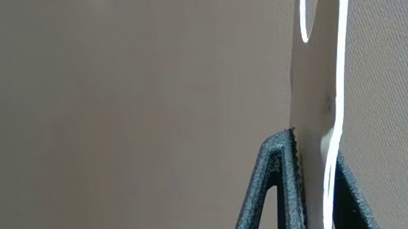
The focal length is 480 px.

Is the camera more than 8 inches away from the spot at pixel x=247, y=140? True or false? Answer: True.
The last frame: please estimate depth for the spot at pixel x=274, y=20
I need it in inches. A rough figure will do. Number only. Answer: 10
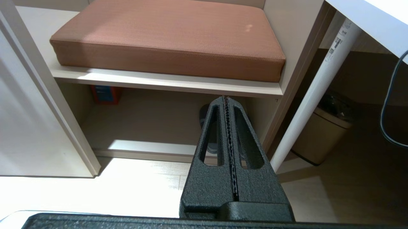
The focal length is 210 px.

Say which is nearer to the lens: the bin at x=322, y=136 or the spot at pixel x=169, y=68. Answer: spot at pixel x=169, y=68
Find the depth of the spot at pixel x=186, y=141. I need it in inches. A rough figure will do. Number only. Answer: 36
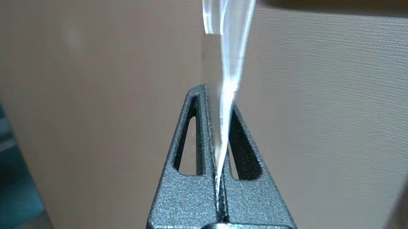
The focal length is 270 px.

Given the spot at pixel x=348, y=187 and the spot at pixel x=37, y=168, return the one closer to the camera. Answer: spot at pixel x=348, y=187
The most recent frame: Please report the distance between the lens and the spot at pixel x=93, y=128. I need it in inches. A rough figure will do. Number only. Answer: 17
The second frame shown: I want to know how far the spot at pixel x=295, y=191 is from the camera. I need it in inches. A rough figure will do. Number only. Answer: 34
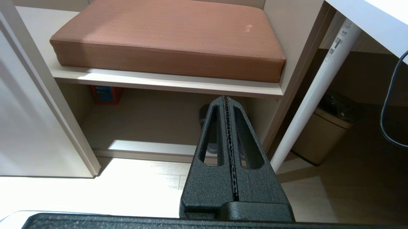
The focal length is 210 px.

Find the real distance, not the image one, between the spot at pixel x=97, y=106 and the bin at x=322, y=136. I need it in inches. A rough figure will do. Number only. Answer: 41
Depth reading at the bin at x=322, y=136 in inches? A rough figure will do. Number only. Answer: 33
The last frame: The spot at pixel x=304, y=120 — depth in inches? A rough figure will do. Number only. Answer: 23
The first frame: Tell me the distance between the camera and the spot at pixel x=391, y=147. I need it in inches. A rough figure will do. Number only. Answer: 9
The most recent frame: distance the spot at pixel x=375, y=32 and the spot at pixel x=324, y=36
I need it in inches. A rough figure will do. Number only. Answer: 9
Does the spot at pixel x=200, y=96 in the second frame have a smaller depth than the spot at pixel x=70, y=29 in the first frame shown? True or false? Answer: False.
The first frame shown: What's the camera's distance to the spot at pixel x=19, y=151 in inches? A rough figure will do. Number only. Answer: 25
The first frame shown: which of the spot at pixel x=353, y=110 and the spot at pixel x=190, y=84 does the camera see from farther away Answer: spot at pixel x=190, y=84
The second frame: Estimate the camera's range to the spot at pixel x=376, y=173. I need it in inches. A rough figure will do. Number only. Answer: 38
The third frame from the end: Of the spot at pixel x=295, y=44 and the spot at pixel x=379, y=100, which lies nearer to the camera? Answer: spot at pixel x=295, y=44
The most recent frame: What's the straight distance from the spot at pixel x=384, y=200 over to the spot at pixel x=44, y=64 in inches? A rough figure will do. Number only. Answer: 52
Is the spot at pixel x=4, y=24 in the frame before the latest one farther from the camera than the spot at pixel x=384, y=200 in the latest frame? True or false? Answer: False.
